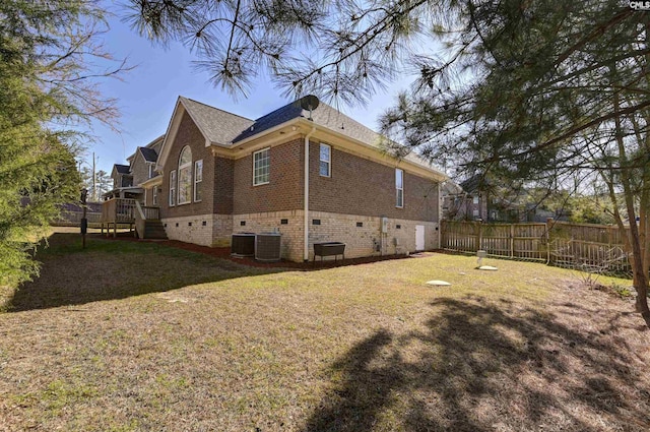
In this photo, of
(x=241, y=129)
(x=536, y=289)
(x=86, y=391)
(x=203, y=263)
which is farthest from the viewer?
(x=241, y=129)

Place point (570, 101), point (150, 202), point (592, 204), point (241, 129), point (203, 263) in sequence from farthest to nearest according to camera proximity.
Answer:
1. point (150, 202)
2. point (241, 129)
3. point (203, 263)
4. point (592, 204)
5. point (570, 101)

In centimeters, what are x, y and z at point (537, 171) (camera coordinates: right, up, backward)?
(246, 52, -321)

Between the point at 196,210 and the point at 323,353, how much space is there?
38.0 feet

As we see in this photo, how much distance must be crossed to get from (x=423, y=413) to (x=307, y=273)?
18.4 feet

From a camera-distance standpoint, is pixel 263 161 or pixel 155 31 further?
pixel 263 161

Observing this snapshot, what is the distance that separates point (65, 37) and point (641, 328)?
11.6m

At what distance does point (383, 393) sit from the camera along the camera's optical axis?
2.54m

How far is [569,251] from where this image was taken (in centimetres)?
1077

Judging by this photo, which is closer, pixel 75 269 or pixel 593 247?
pixel 75 269

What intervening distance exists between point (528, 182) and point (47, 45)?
7.37 meters

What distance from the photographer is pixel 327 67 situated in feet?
10.9

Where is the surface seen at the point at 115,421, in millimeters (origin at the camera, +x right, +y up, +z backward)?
(-1519, -1486, -2006)

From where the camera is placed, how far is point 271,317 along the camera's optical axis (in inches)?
166

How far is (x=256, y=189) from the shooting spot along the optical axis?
11.3m

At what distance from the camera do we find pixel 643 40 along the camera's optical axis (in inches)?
93.7

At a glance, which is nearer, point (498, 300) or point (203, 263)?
point (498, 300)

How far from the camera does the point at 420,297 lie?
5.64m

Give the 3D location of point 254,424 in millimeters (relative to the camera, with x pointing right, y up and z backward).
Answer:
(-527, -1555, -2068)

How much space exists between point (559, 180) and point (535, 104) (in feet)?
3.52

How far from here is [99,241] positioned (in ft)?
41.2

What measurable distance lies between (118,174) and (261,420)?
1309 inches

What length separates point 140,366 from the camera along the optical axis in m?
2.74
